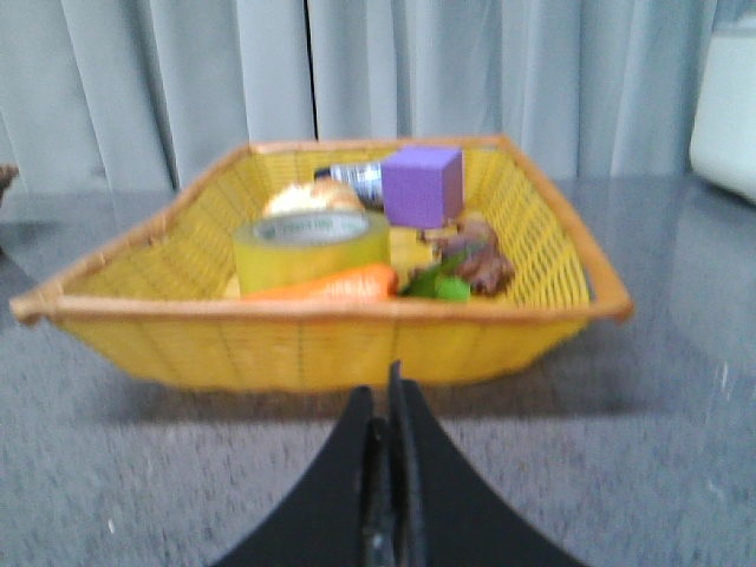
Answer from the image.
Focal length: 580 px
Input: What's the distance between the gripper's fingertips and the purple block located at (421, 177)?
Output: approx. 16.5in
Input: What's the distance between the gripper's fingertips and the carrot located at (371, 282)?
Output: approx. 8.8in
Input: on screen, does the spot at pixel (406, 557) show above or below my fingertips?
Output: below
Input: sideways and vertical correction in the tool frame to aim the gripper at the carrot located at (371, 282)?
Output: 0.2in left; 2.2in down
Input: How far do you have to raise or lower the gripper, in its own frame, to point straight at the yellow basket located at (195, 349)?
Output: 2.8in down
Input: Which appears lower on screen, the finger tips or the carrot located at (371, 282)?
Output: the finger tips
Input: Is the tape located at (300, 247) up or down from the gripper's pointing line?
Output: down
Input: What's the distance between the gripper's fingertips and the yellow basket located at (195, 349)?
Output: approx. 8.0in
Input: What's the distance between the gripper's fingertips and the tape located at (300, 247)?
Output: approx. 10.2in
